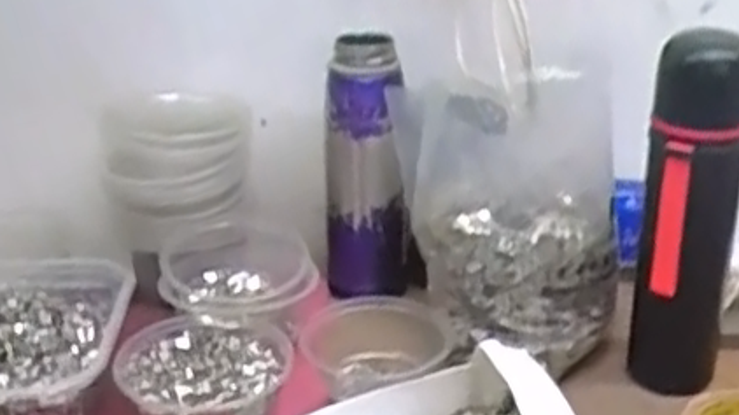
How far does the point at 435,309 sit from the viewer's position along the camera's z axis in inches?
29.55

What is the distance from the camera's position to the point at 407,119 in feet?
2.710

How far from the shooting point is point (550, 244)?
2.372 ft

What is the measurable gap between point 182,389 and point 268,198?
261 mm

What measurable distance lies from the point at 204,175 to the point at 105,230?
0.121 m

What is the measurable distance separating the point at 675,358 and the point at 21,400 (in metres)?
0.453

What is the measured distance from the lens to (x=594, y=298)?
74.6 cm

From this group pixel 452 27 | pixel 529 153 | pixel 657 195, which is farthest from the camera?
pixel 452 27

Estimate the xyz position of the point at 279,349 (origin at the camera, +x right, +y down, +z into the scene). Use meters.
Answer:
(-0.063, 0.100, 0.729)

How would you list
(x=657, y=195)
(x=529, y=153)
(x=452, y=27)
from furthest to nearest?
(x=452, y=27) → (x=529, y=153) → (x=657, y=195)

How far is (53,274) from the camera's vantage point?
2.461ft

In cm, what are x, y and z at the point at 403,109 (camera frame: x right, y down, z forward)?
(2.7, -7.8, 82.5)

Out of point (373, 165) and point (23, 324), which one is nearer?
point (23, 324)

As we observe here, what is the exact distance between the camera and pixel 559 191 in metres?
0.753

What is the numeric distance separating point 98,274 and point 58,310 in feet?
0.124

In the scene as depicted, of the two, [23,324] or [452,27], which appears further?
[452,27]

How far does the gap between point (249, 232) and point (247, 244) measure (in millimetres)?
16

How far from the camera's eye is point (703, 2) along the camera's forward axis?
34.72 inches

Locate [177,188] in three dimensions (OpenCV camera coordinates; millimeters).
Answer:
(-142, -14, 771)

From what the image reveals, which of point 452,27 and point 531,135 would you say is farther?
point 452,27

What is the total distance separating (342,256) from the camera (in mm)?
856

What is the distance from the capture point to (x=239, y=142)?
0.798m

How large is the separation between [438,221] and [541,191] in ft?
0.263
